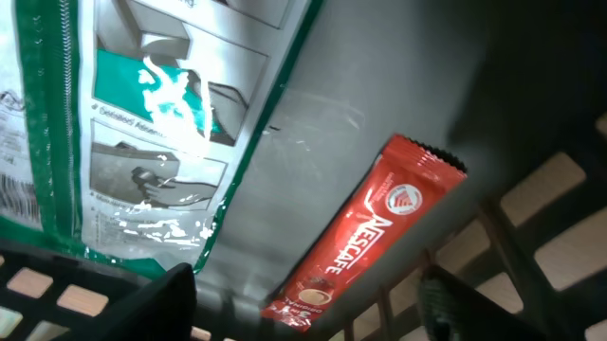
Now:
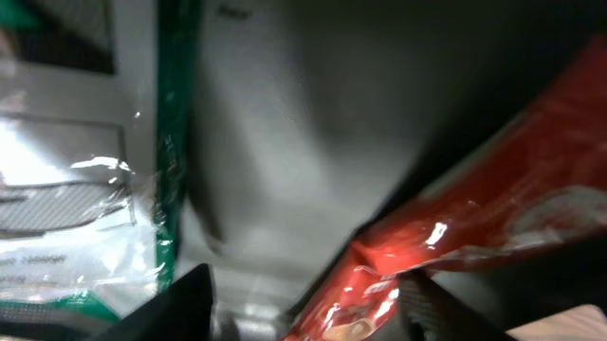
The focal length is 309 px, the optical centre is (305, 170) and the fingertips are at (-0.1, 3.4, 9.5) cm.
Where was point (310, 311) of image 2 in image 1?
[291, 281]
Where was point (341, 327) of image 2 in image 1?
[311, 291]
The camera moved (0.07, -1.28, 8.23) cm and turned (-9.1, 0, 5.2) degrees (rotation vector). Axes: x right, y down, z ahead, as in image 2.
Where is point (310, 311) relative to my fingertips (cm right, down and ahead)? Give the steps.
Same point in image 1: (291, 281)
Lens distortion: small
Corrected for the turn = (291, 281) rotated by (9.1, 0, -5.2) degrees = (299, 229)
Parallax in y = 229 - 311 = -82 px
Pixels from centre = 229 - 170 = 59 px
Depth = (focal length * move down - pixels from centre * move ahead) / parallax = (309 * (-1.28) - 59 * 8.23) / (-82) = (-395.52 - 485.57) / (-82) = -881.09 / (-82) = 10.7 cm
Right of the camera = (x - centre x) * depth / focal length = (310 - 305) * 10.7 / 309 = 0.2 cm
Down from the camera = (y - centre y) * depth / focal length = (311 - 170) * 10.7 / 309 = 4.9 cm
From the fingertips = (right, down, depth) - fingertips = (0.2, 4.9, 10.7) - (-0.1, 3.4, 9.5) = (0.3, 1.5, 1.2) cm
Would the fingertips close on that exact spot? no
